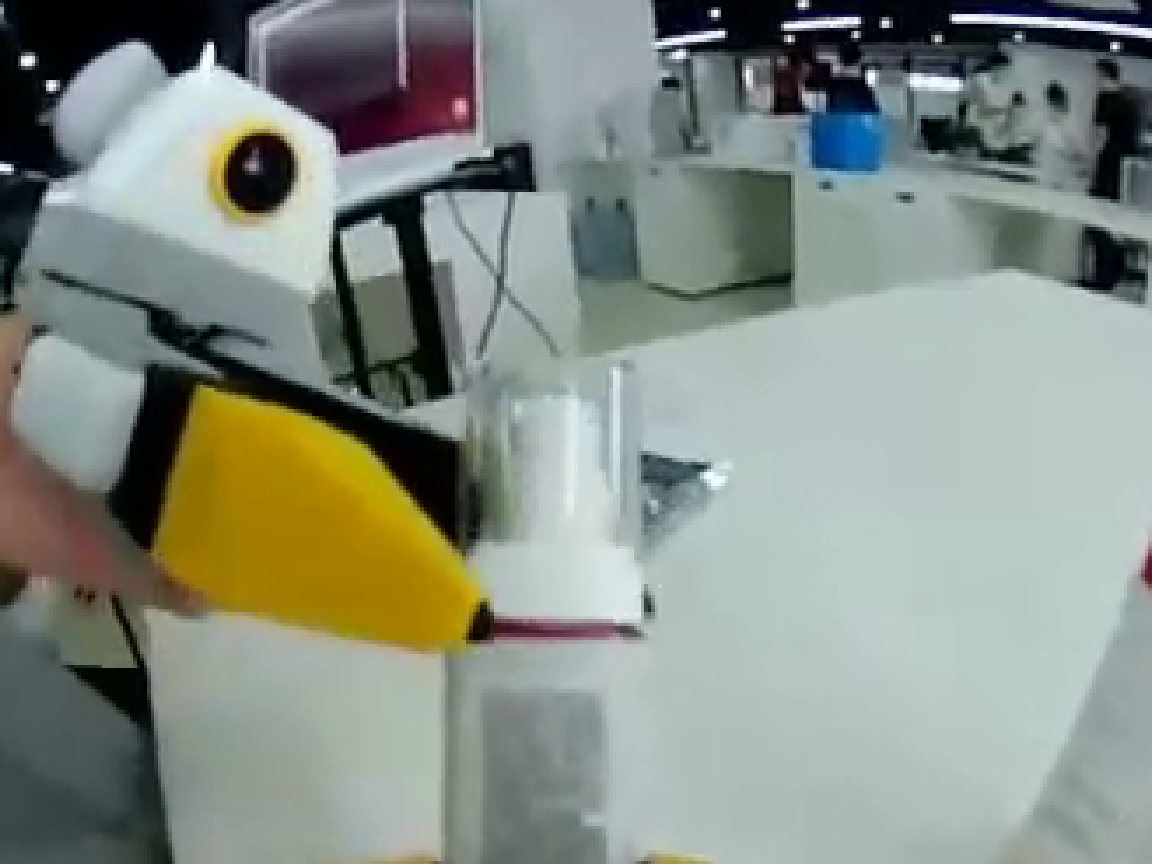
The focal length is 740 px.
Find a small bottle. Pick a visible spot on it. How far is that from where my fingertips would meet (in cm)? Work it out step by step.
Where the fingertips would meet: pixel (592, 838), depth ≈ 12.8 cm
Small bottle: pixel (544, 715), depth ≈ 10.2 cm
Ahead = object depth − fingertip depth = 10.2 − 12.8 = -2.6 cm
Right of the fingertips ≈ -0.9 cm
Down from the fingertips ≈ -3.0 cm
Distance = √(ahead² + right² + down²) = √((-2.6)² + (-0.9)² + (-3.0)²) = 4.1 cm
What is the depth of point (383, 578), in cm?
8.5
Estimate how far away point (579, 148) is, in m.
4.146
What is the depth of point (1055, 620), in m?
0.271
